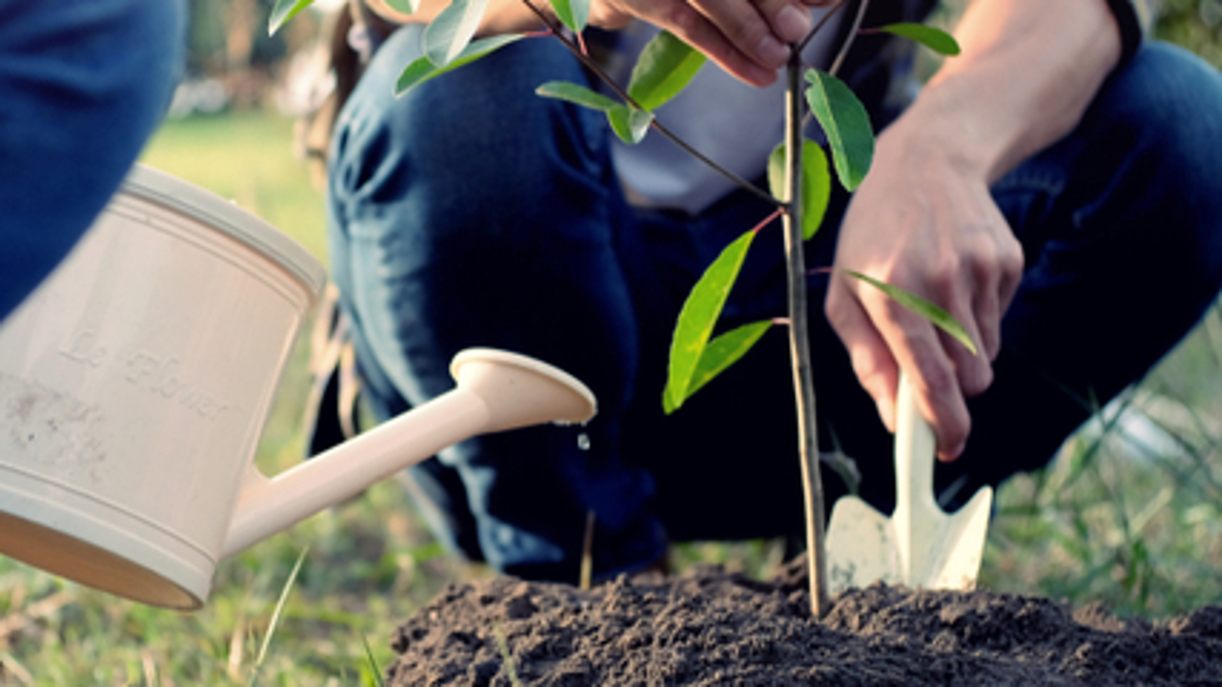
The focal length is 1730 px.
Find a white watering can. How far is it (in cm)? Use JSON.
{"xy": [170, 402], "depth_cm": 94.2}
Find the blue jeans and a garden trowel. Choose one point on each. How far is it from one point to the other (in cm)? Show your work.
Blue jeans: pixel (622, 279), depth ≈ 124.3 cm
Garden trowel: pixel (908, 525), depth ≈ 106.6 cm
Difference in the image plane ≈ 22.6 cm
Depth difference = 124.3 - 106.6 = 17.7 cm
Total distance = sqrt(difference in the image plane^2 + depth difference^2) = sqrt(22.6^2 + 17.7^2) = 28.7 cm
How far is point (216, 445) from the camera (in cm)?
96.2
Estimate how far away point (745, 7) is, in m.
0.861
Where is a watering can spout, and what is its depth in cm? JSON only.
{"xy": [413, 439], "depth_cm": 97.1}
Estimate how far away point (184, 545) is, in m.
0.947
